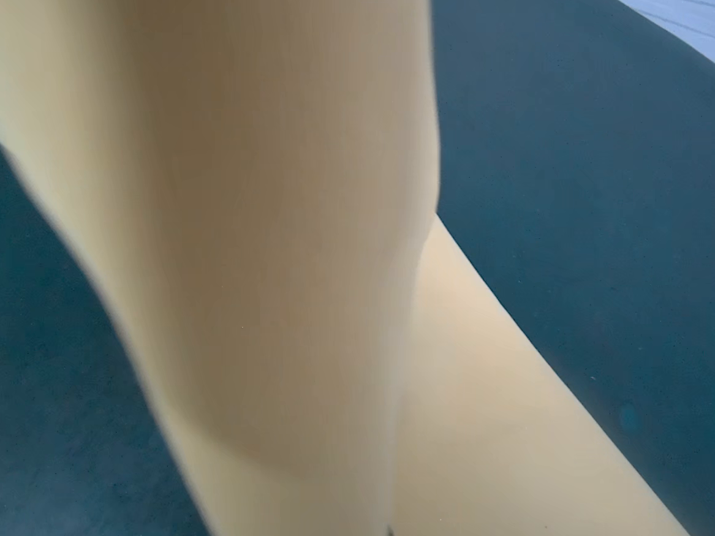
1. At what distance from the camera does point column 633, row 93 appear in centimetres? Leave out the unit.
36.1
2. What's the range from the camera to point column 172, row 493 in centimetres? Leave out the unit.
16.0
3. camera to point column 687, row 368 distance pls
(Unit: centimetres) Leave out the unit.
26.7
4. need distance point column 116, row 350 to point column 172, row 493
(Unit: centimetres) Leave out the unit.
5.9
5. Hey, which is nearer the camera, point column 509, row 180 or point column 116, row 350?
point column 116, row 350
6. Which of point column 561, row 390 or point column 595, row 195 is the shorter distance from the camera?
point column 561, row 390
